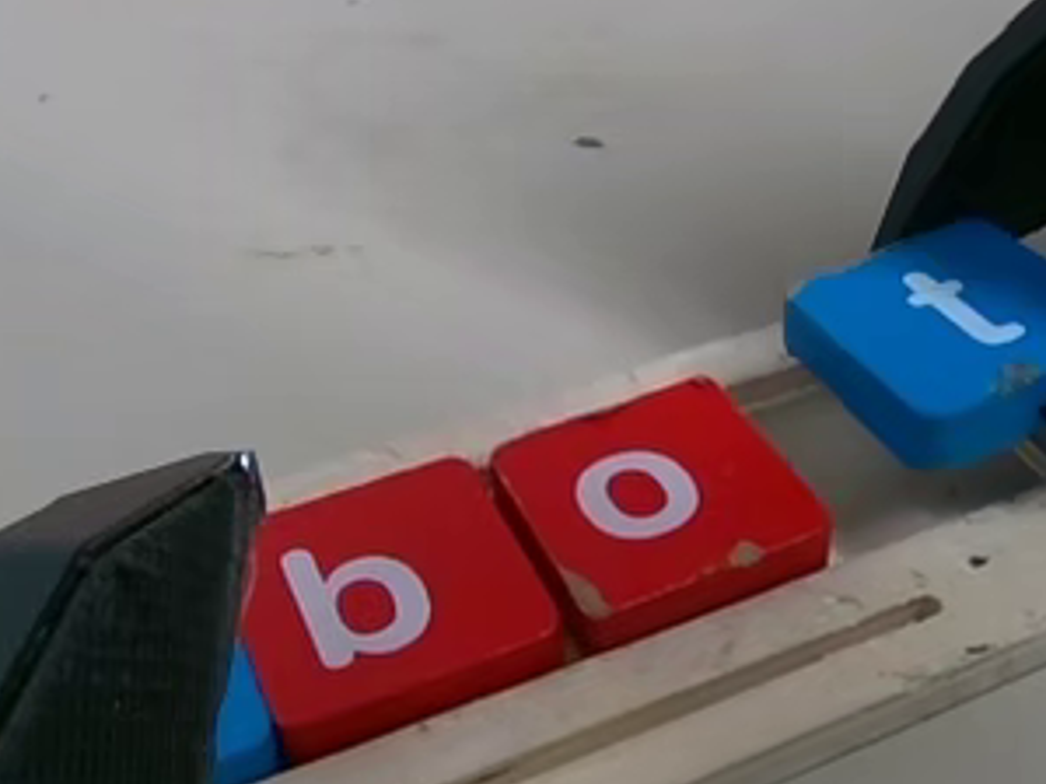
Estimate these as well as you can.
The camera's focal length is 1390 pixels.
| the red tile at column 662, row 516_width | 3 centimeters. |
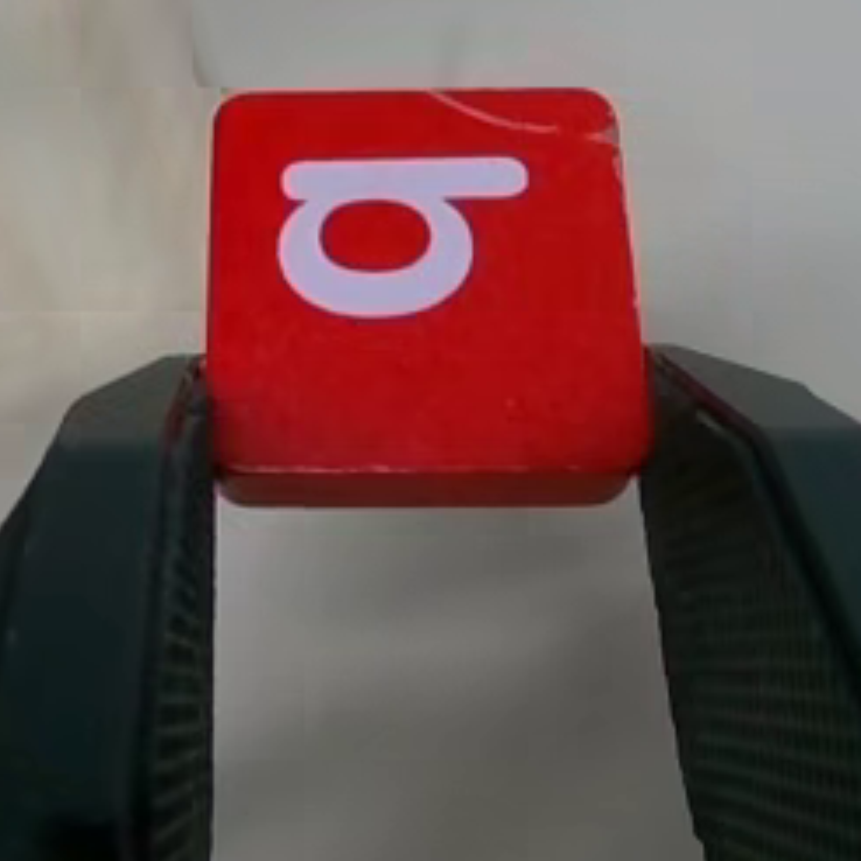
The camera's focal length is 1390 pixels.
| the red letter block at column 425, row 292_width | 3 centimeters. |
